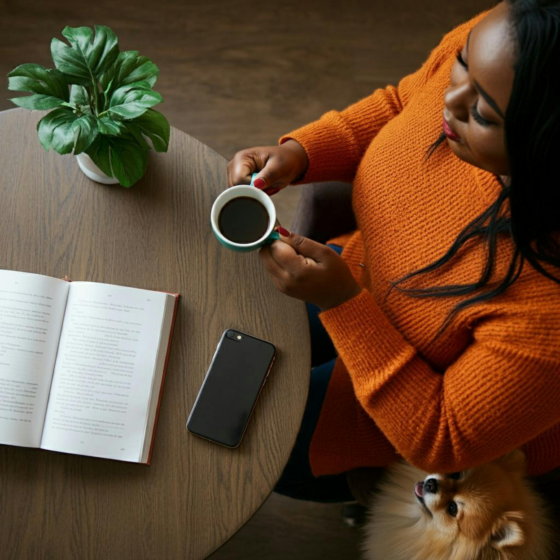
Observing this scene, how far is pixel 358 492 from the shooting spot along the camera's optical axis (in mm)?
1153

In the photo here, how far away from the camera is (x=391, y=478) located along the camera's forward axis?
1.14 metres

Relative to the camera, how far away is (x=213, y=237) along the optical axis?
101 cm

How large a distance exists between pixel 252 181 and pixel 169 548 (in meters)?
0.64

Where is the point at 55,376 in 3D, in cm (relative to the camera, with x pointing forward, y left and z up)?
(90, 39, -17)

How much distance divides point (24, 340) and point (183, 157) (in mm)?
455

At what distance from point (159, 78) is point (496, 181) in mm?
1341

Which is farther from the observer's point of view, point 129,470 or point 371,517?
point 371,517

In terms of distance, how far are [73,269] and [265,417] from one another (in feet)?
1.46

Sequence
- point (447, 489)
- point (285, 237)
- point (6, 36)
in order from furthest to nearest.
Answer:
point (6, 36)
point (447, 489)
point (285, 237)

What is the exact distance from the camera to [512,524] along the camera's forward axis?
0.95 meters

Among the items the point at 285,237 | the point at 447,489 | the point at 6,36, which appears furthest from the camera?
the point at 6,36

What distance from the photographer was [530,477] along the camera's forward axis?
1114 millimetres

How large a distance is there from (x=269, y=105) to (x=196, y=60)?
31 centimetres

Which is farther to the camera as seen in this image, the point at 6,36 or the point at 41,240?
the point at 6,36

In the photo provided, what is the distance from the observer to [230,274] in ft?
3.28

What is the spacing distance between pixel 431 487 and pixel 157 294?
669 millimetres

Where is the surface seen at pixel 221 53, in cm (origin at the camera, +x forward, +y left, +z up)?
(188, 21, 81)

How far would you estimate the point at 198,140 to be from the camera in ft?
3.55

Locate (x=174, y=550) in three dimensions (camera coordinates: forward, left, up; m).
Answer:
(0.88, 0.18, -0.45)

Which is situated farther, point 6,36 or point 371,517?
point 6,36

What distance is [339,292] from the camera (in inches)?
35.7

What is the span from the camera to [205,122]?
1840 millimetres
